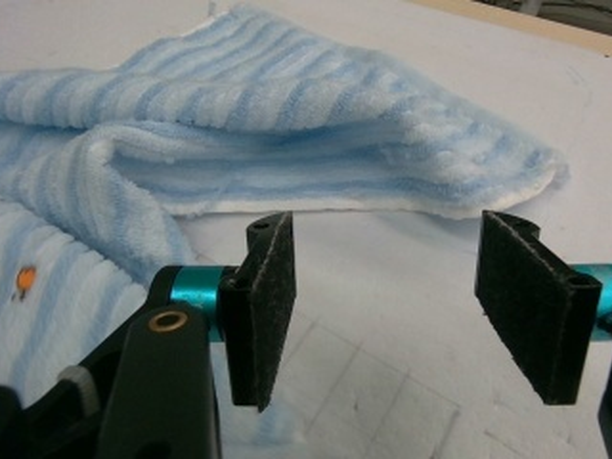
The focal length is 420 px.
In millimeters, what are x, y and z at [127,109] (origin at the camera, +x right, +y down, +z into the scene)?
(-82, -55, 199)

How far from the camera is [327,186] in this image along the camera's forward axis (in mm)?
198

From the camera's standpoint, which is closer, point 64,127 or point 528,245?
point 528,245

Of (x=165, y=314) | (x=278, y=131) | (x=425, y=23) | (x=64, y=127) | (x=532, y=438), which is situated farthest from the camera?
(x=425, y=23)

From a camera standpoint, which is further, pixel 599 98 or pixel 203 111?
pixel 599 98

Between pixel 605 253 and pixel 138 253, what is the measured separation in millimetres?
193

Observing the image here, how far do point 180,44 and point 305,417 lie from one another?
0.812 feet

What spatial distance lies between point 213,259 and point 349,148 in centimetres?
8.0

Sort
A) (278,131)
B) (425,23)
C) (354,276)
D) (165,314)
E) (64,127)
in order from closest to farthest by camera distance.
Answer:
(165,314)
(354,276)
(278,131)
(64,127)
(425,23)

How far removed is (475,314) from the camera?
155 millimetres

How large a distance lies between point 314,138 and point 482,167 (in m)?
0.081

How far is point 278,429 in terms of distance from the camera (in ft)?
0.446

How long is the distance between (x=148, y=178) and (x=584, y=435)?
0.198m

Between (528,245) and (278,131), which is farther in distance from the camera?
(278,131)

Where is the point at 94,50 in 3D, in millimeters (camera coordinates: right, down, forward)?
(-141, -120, 291)

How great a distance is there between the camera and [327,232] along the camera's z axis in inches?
7.22

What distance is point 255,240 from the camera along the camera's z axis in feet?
0.302

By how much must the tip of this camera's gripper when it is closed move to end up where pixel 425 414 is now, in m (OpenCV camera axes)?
(0.021, 0.055, 0.024)

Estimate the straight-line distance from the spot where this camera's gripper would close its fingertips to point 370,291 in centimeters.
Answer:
5.7

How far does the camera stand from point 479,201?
0.582ft

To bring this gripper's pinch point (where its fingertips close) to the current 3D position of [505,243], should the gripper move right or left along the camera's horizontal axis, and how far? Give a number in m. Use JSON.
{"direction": "right", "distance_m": 0.024}

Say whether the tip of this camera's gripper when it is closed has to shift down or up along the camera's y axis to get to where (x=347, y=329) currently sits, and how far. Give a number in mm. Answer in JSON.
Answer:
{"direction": "down", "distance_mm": 31}

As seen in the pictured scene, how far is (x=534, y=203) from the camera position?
7.32 inches

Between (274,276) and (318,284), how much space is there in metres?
0.085

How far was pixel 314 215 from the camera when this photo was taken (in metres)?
0.190

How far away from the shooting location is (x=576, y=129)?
0.216m

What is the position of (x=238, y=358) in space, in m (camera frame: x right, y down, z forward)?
(-0.012, 0.023, 0.074)
